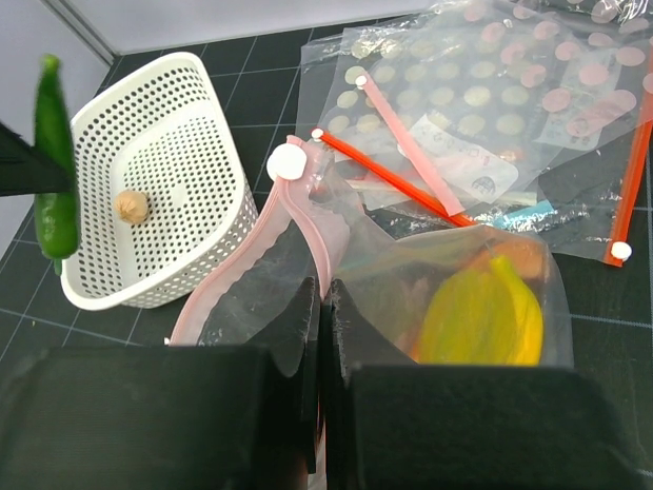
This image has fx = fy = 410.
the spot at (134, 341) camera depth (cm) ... 49.5
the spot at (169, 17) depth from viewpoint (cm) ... 71.2
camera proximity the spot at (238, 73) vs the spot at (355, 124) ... spot at (355, 124)
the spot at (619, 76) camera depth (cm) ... 41.1
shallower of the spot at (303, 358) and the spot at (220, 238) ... spot at (303, 358)
